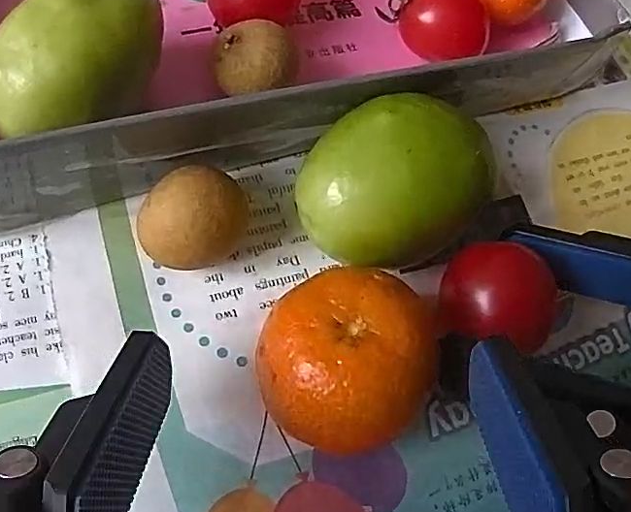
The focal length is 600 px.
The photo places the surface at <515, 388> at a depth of 10.0 centimeters.
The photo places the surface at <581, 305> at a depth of 17.3 centimeters.
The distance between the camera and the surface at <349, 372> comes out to 11.7 centimeters.
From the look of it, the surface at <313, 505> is 13.4 centimeters from the camera.
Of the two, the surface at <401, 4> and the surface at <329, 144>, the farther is the surface at <401, 4>.
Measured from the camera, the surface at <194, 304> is 14.9 centimeters away.
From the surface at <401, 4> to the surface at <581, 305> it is 11.1 centimeters.
